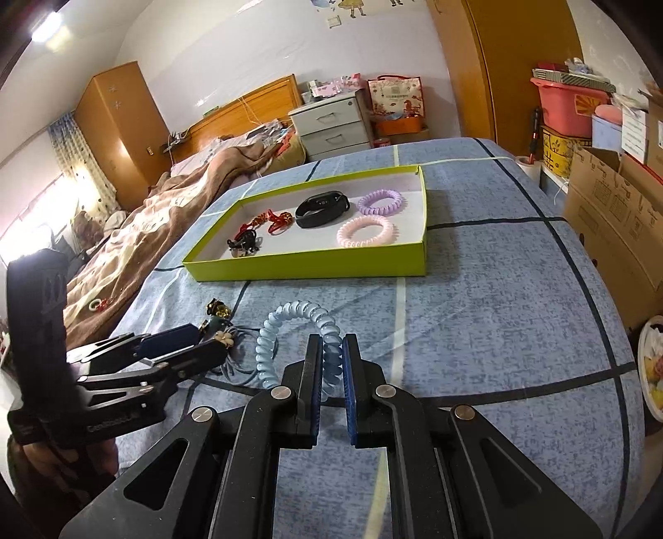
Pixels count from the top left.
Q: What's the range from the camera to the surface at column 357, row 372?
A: About 3.5 inches.
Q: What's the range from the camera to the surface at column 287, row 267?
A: About 8.8 inches.
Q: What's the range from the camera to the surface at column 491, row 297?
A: About 6.1 inches.
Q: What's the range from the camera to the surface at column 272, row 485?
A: About 1.8 inches.
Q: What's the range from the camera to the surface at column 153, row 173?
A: About 71.2 inches.
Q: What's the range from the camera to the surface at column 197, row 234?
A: About 16.6 inches.
